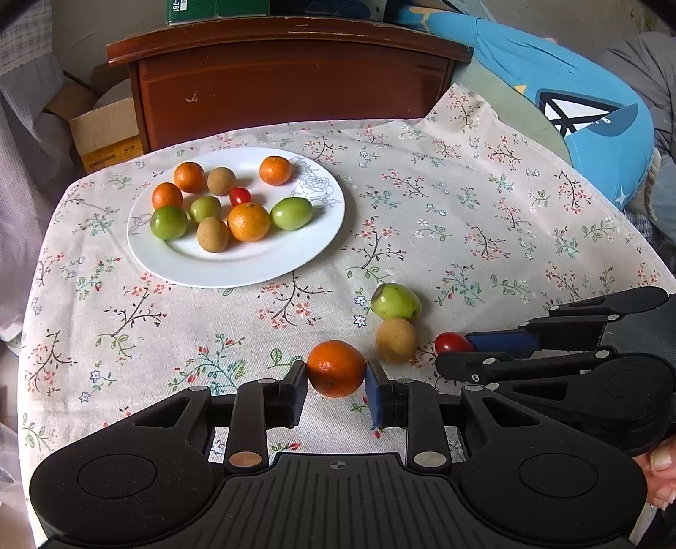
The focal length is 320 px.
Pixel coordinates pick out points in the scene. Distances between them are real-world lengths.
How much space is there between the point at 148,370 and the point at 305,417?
11.0 centimetres

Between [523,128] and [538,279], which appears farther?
[523,128]

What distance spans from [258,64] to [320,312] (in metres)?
0.309

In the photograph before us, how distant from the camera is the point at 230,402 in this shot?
0.095m

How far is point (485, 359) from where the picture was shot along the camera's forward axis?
0.160 m

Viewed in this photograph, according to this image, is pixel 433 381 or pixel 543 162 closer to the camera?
pixel 433 381

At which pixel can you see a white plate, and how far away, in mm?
(261, 266), 233 mm

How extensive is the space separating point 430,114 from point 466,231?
0.255 metres

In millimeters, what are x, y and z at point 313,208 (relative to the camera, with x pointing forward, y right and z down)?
(264, -22, -71)

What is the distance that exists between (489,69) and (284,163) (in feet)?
1.135

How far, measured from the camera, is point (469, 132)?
0.416 meters

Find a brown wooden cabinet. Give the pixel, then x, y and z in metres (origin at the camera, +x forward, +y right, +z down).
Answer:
(292, 81), at (0.336, -0.061, -0.270)

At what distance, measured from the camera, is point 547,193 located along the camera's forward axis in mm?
332

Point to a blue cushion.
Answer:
(591,110)

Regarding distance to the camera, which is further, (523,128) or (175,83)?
(523,128)

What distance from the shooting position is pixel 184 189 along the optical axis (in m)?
0.277

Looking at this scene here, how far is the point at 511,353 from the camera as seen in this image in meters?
0.181

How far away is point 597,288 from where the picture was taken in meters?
0.290

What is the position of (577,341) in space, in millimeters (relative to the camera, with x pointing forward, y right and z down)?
(149, 144, 30)

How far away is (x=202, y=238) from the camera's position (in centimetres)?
22.9

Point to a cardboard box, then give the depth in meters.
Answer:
(105, 130), 0.352 meters
